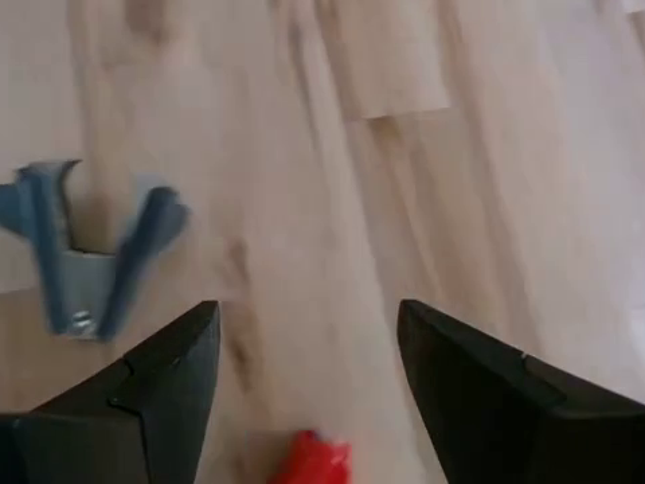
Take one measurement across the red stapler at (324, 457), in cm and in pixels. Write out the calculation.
Real size ~ 2.1 cm
Edge pixels: (285, 457), (351, 457)
Size in pixels = 351 - 285 = 66 px
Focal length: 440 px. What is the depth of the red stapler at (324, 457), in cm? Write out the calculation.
Distance from the camera = focal length * real size / size in pixels = 440 * 2.1 / 66 = 14.0 cm
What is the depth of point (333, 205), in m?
0.16
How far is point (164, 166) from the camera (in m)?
0.16
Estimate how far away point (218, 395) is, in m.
0.15
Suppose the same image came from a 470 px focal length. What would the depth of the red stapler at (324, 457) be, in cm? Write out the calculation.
Distance from the camera = focal length * real size / size in pixels = 470 * 2.1 / 66 = 15.0 cm
